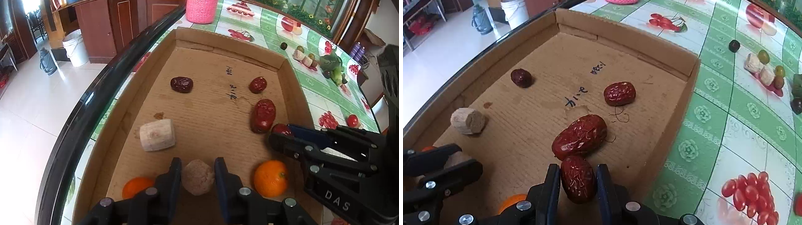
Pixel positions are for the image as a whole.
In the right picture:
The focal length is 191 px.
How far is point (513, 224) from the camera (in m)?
0.065
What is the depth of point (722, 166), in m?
0.131
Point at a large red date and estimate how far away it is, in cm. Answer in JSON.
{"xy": [581, 137], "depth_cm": 13.4}
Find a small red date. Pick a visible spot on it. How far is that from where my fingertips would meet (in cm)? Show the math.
Where the fingertips would meet: pixel (577, 173), depth ≈ 12.9 cm
Small red date: pixel (620, 94), depth ≈ 16.4 cm
Ahead = object depth - fingertip depth = 16.4 - 12.9 = 3.5 cm
Right of the fingertips ≈ 3.8 cm
Down from the fingertips ≈ -5.9 cm
Straight-line distance = sqrt(ahead^2 + right^2 + down^2) = sqrt(3.5^2 + 3.8^2 + (-5.9)^2) = 7.8 cm
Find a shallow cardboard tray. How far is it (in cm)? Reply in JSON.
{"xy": [690, 68], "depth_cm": 16.7}
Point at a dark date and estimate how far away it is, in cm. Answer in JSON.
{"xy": [521, 78], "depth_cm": 19.1}
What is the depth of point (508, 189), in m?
0.141
